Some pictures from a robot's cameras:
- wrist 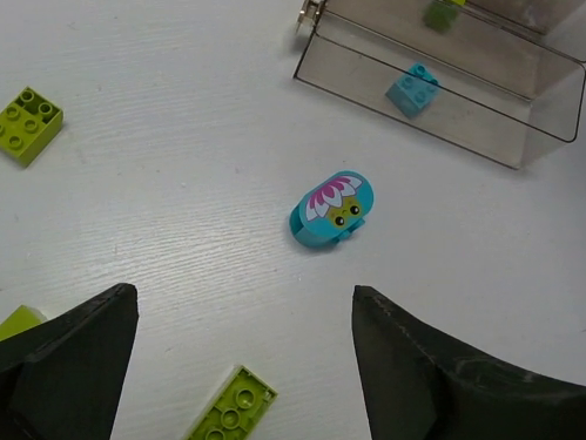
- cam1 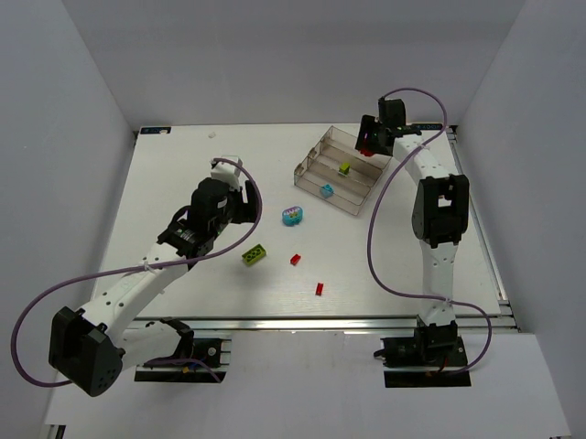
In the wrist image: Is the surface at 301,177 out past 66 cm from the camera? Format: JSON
{"answer": false}

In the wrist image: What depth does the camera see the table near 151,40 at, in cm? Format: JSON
{"answer_cm": 38.2}

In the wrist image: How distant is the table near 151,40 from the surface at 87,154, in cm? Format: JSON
{"answer_cm": 11.4}

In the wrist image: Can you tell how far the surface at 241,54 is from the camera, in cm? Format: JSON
{"answer_cm": 39.9}

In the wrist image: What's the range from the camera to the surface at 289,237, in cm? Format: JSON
{"answer_cm": 36.3}

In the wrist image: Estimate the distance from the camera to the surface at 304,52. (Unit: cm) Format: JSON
{"answer_cm": 37.6}

